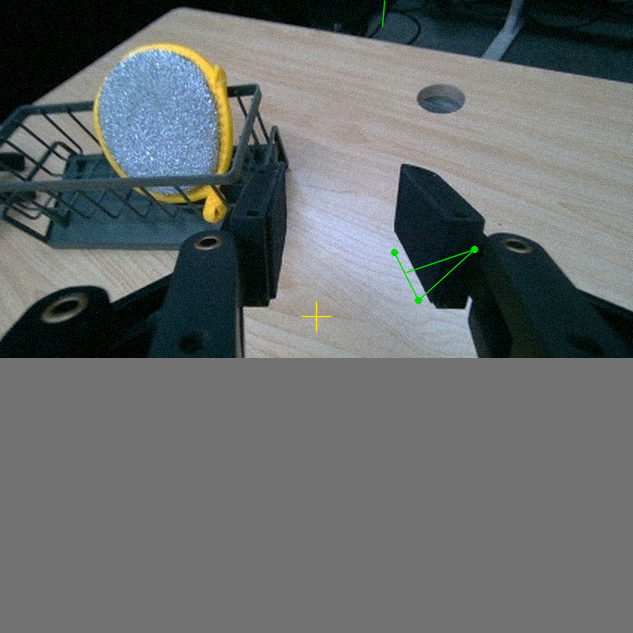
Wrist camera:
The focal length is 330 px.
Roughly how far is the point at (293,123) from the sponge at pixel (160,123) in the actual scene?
In the real scene, the point at (293,123) and the sponge at pixel (160,123) are separated by 15.9 cm, point to point.

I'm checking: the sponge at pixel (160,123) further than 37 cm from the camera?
no

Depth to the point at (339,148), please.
The point at (339,148) appears at a camera distance of 33.4 cm.

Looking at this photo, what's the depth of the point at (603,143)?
Along the camera's viewing axis, the point at (603,143) is 28.7 cm out.

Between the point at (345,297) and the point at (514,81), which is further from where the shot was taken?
Of the point at (514,81) and the point at (345,297), the one sitting further away is the point at (514,81).

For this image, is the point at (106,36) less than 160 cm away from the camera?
yes

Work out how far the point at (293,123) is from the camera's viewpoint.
Measured from the camera, the point at (293,123) is 36.9 cm away.

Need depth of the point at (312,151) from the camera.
The camera is separated from the point at (312,151) by 33.7 cm.

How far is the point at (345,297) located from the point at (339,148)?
The real-world distance between the point at (345,297) and the point at (339,148) is approximately 15.2 cm.

